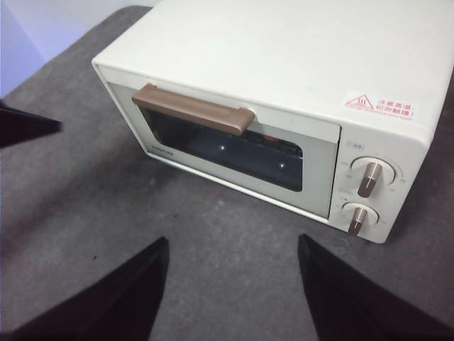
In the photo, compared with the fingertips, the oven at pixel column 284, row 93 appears higher.
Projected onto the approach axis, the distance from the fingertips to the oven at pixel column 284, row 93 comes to 18.6 cm.
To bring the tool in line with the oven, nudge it right.
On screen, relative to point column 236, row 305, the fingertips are higher.
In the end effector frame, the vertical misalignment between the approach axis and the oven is 3.2 cm up.
